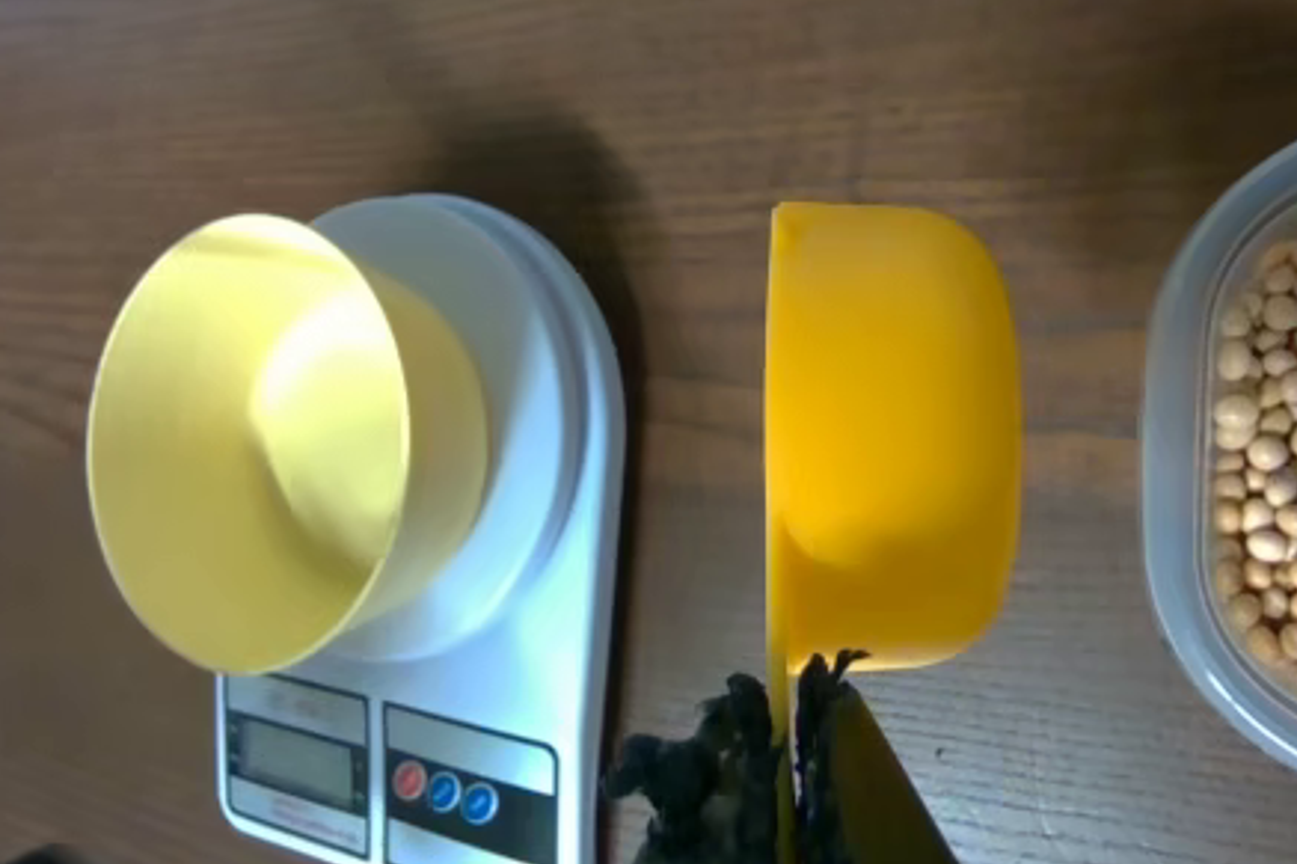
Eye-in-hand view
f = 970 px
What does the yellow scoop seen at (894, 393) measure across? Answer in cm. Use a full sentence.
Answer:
From the image, the width of the yellow scoop seen at (894, 393) is estimated at 2.8 cm.
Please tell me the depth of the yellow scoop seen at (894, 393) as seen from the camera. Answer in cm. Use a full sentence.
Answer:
The yellow scoop seen at (894, 393) appears at a camera distance of 10.2 cm.
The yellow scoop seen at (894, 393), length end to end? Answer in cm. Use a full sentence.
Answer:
Along its longest axis, the yellow scoop seen at (894, 393) measures 5.2 cm.
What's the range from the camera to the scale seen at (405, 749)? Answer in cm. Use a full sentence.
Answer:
The camera is separated from the scale seen at (405, 749) by 30.1 cm.
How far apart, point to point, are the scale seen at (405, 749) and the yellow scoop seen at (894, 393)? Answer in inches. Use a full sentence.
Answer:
The real-world distance between the scale seen at (405, 749) and the yellow scoop seen at (894, 393) is approximately 10.2 in.
